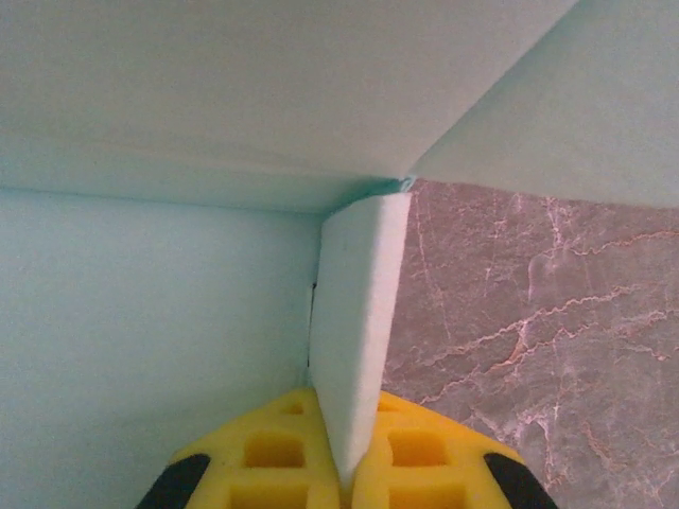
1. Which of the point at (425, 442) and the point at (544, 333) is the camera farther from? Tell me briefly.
The point at (544, 333), by depth.
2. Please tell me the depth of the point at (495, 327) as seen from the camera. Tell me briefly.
12.7 cm, roughly.
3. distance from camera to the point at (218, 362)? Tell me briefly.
The point at (218, 362) sits about 9.2 cm away.
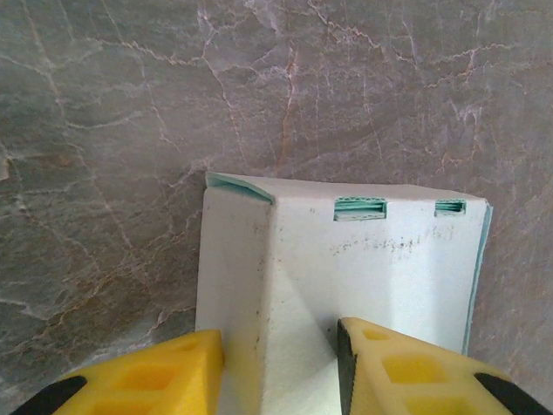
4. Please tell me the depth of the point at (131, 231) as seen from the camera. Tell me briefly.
9.7 cm, roughly.
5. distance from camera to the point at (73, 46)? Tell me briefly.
The point at (73, 46) sits about 8.2 cm away.
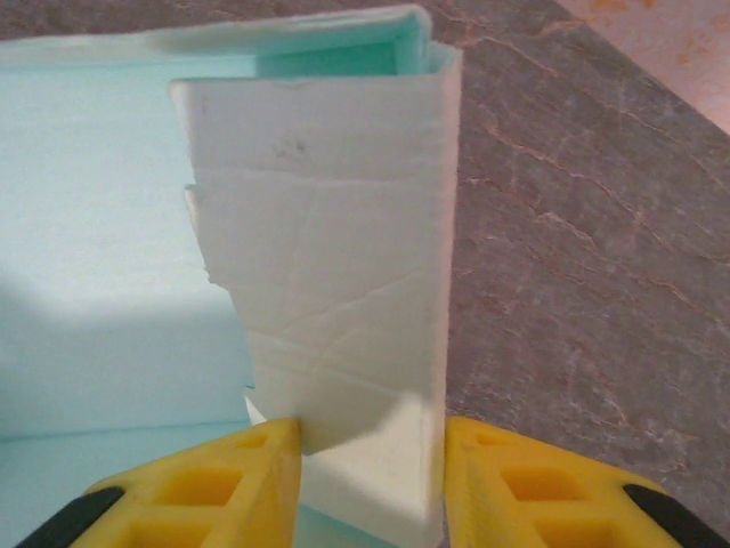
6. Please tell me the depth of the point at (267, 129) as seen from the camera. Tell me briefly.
7.0 cm, roughly.
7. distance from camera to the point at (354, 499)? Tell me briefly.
The point at (354, 499) sits about 10.1 cm away.
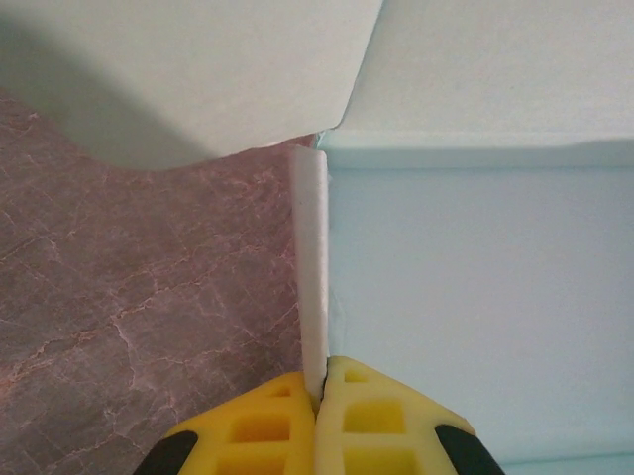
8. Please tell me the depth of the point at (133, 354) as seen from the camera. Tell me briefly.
23.0 cm, roughly.
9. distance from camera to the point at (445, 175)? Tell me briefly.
The point at (445, 175) sits about 12.0 cm away.
